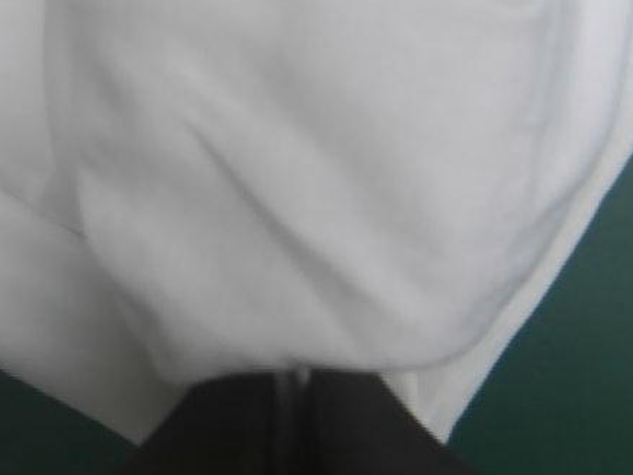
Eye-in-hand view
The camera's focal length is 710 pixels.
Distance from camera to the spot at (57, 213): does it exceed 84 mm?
Yes.

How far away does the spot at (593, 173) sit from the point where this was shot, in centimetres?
That's 14.5 cm.

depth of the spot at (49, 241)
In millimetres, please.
It's about 147 mm away.

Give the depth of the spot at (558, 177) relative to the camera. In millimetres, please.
Estimated at 140 mm.

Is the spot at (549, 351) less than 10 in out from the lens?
Yes.

